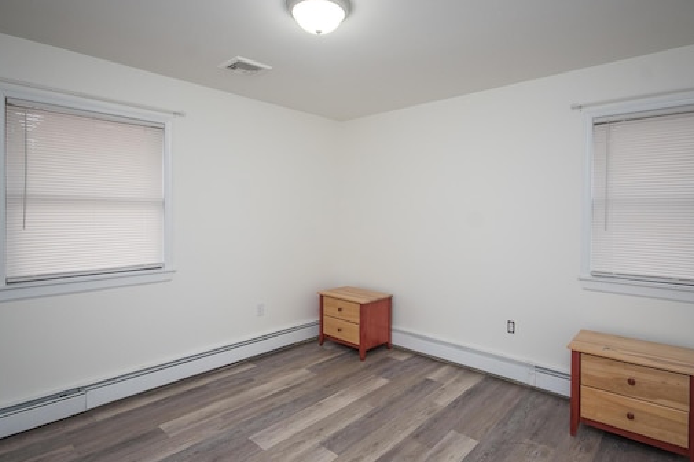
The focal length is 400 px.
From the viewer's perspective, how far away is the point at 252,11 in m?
2.27

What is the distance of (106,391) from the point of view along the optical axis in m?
3.09

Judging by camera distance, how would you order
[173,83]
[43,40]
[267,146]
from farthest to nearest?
[267,146] → [173,83] → [43,40]

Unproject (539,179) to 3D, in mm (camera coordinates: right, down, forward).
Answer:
(1572, -418, 3109)

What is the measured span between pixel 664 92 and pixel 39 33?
13.2 ft

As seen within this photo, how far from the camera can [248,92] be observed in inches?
148

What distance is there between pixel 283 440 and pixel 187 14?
8.51 ft

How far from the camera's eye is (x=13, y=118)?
2.79m

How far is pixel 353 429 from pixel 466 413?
0.84 m

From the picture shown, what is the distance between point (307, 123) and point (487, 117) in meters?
1.96

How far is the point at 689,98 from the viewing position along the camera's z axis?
2.40 metres

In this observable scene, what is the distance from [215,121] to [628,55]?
3.30 m

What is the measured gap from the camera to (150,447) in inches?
99.2

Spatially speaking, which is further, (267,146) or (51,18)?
(267,146)

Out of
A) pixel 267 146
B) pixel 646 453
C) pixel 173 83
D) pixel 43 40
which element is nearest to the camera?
pixel 646 453

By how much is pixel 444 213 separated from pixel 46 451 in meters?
3.36

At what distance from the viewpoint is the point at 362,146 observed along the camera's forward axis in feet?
14.9

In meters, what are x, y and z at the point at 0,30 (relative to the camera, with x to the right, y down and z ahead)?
(-2.11, -1.23, 2.67)

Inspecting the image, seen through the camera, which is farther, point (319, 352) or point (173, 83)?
point (319, 352)

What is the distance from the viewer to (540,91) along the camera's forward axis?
3.09 meters

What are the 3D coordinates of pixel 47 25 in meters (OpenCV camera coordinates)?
(-1.76, -1.22, 2.56)

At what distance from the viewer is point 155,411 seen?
297 centimetres

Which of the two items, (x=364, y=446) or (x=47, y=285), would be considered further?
(x=47, y=285)
